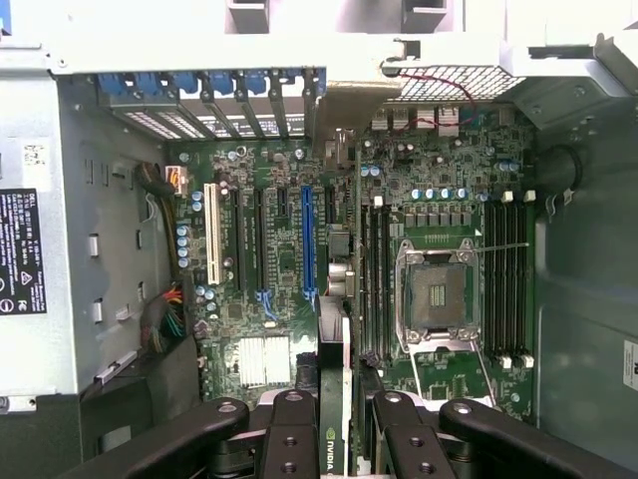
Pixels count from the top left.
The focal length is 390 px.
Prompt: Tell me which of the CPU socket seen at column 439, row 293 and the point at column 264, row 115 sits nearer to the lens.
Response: the point at column 264, row 115

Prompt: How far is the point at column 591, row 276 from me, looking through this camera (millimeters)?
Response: approx. 287 mm

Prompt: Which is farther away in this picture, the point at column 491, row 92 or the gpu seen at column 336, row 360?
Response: the point at column 491, row 92

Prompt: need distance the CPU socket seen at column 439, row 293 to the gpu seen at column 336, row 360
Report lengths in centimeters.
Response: approx. 25.3 cm

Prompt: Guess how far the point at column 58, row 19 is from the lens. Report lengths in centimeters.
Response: approx. 22.0 cm

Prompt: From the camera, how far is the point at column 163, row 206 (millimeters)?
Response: approx. 329 mm

